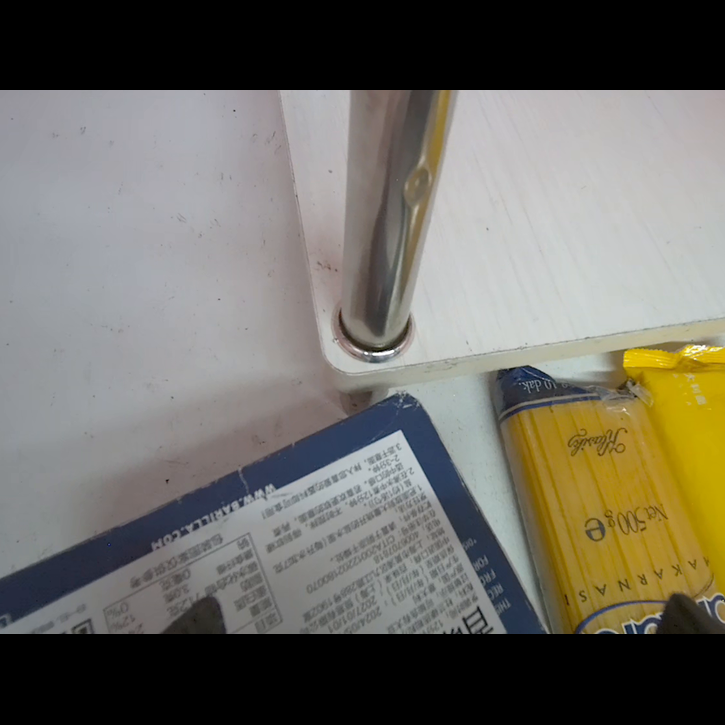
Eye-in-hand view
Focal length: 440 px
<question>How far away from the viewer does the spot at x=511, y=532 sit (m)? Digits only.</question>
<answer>0.203</answer>
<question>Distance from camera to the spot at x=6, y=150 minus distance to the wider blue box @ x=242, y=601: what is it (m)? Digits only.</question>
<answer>0.163</answer>
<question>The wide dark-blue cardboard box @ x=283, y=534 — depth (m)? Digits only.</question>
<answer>0.128</answer>
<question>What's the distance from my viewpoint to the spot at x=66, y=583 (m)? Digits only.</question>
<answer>0.120</answer>
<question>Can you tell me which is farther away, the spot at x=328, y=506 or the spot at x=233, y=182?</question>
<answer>spot at x=233, y=182</answer>
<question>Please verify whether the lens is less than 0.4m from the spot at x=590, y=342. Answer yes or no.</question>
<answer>Yes.</answer>
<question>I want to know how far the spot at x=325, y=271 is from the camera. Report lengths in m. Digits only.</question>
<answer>0.181</answer>
